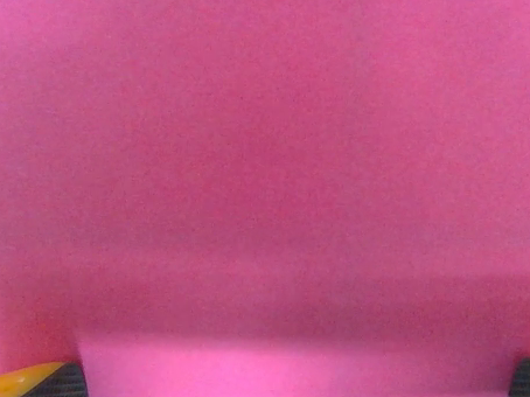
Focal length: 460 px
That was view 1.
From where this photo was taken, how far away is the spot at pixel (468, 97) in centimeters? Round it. ~8 centimetres.
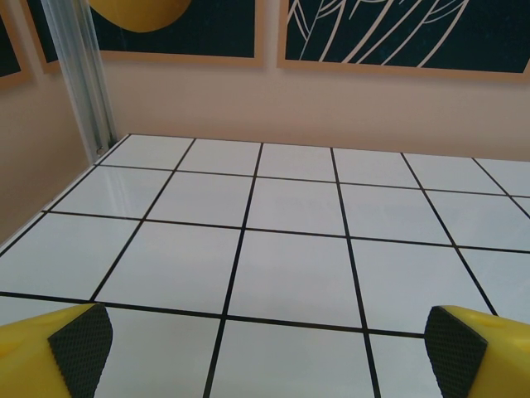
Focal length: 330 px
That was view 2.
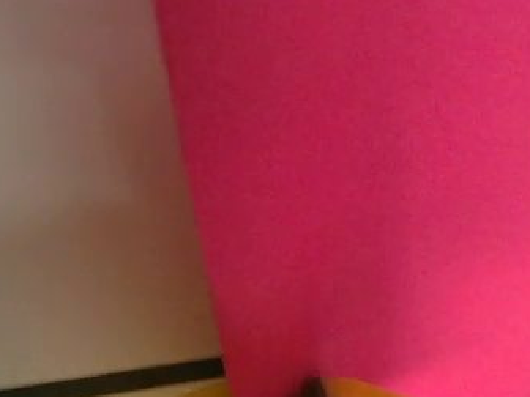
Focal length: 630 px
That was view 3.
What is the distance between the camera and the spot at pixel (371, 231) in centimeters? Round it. ~10 centimetres.
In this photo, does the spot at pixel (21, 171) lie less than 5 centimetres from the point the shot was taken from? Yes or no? No.
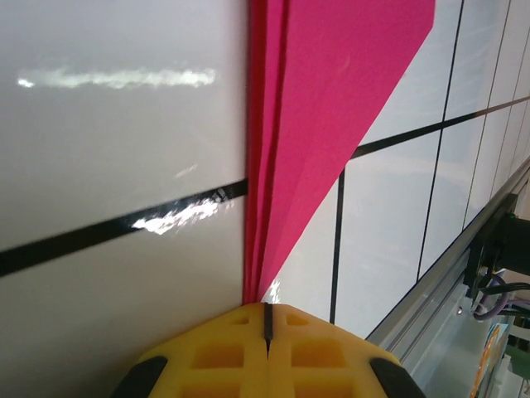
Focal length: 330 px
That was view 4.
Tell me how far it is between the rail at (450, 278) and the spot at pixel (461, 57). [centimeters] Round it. ~19 centimetres.
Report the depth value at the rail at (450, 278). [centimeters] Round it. ~28 centimetres.
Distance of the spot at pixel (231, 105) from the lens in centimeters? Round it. ~7 centimetres.
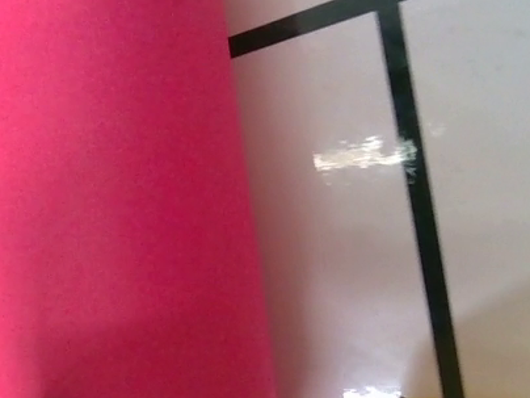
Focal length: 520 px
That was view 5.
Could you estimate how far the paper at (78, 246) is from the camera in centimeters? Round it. ~9 centimetres.
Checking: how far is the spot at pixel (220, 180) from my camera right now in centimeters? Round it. ~9 centimetres.
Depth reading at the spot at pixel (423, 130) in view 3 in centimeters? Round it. ~9 centimetres.
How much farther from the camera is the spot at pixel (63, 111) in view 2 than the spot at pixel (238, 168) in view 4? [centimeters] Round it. 35 centimetres.
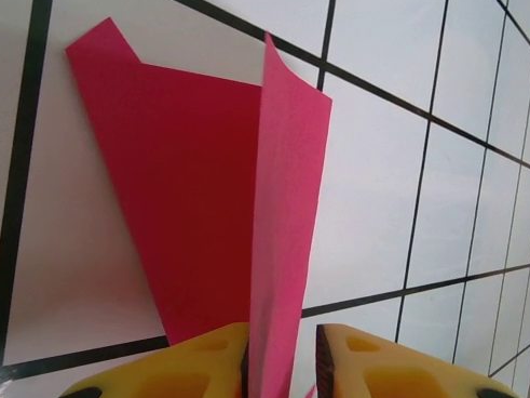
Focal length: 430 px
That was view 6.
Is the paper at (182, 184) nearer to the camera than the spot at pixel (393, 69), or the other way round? The paper at (182, 184).
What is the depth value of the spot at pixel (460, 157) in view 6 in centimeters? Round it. ~28 centimetres.
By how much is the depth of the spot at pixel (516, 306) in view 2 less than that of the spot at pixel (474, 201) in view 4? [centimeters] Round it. 4 centimetres.
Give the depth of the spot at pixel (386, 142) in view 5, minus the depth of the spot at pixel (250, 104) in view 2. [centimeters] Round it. -37 centimetres.
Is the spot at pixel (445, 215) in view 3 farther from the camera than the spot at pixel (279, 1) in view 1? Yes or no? Yes.
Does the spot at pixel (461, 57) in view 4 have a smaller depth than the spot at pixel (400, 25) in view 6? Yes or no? Yes.
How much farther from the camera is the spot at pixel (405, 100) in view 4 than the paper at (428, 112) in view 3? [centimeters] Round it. 4 centimetres.
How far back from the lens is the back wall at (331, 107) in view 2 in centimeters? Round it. ~46 centimetres.
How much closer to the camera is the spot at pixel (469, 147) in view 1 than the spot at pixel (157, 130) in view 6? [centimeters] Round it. 4 centimetres.
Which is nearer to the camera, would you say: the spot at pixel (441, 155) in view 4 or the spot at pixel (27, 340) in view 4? The spot at pixel (27, 340) in view 4.
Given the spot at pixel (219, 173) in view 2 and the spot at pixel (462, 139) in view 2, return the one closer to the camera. The spot at pixel (219, 173) in view 2.
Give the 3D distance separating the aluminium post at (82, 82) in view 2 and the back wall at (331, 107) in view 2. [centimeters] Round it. ~34 centimetres.
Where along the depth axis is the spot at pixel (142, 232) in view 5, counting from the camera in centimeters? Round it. ~8 centimetres.
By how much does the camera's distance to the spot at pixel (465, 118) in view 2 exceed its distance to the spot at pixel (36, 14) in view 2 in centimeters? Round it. ~8 centimetres.
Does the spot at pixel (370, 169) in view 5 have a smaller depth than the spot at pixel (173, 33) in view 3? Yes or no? No.
